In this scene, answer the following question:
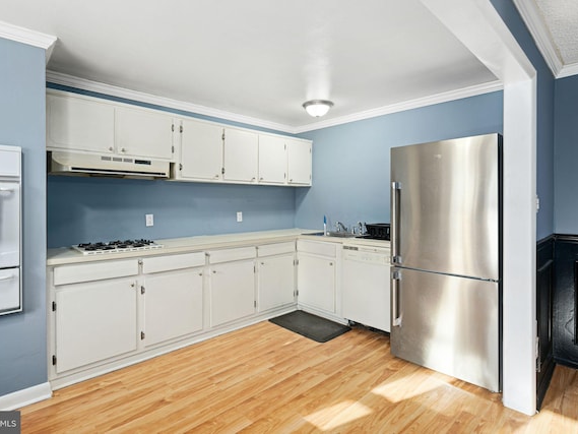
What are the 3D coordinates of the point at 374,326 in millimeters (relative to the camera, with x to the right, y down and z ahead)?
(826, 1068, 3367)

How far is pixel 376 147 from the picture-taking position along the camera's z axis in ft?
13.0

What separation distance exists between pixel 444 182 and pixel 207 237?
2.40m

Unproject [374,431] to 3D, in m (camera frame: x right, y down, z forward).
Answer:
(0.49, 1.24, 2.01)

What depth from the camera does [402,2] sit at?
190 cm

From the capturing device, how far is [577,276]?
9.18 ft

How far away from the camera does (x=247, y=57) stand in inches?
100

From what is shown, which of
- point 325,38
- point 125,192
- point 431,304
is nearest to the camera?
point 325,38

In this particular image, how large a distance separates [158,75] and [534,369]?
3.45m

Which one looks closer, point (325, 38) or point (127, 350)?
point (325, 38)

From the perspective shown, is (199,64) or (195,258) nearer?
(199,64)

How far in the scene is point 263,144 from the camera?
4069 millimetres

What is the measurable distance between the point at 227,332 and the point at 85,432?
62.6 inches

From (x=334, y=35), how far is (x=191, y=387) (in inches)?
103

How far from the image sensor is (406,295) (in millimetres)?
2823

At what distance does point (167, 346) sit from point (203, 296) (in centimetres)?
52

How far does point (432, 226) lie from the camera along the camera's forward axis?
2.64 m

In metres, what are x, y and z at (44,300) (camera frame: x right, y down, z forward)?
(-1.64, 0.56, 2.23)

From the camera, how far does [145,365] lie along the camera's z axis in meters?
2.75

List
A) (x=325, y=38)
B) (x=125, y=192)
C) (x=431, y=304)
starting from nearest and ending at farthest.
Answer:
(x=325, y=38)
(x=431, y=304)
(x=125, y=192)

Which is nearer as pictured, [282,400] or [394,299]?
[282,400]

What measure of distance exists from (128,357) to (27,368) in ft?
2.32

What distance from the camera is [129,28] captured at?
2.10 meters
